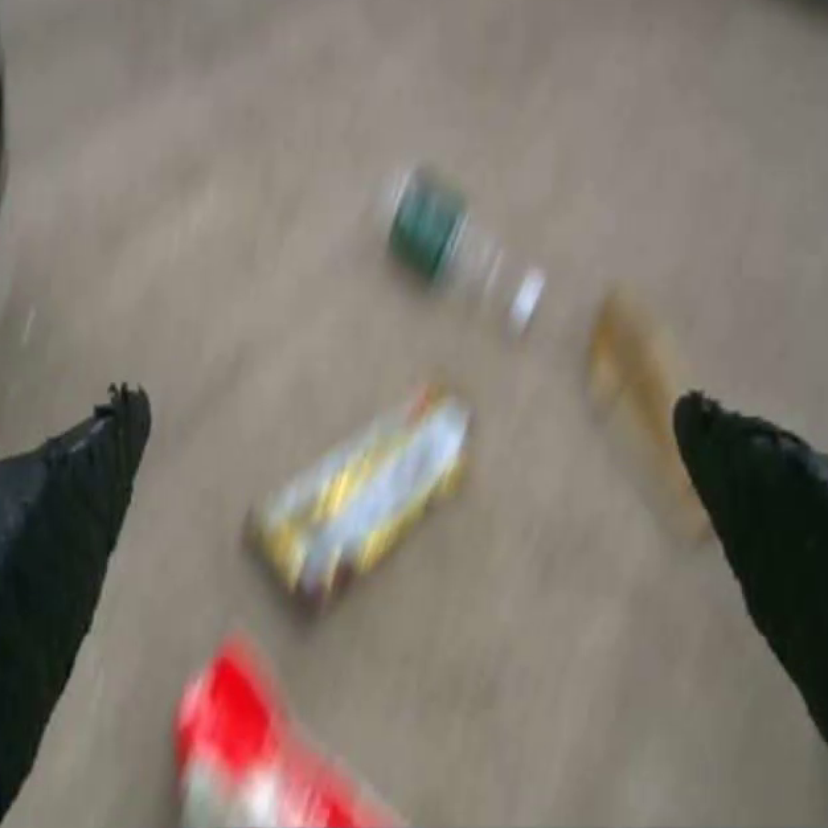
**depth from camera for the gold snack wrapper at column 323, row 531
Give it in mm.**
433

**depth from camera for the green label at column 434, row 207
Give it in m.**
0.610

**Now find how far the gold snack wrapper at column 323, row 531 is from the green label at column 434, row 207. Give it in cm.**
28.8

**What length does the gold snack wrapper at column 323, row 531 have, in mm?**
175

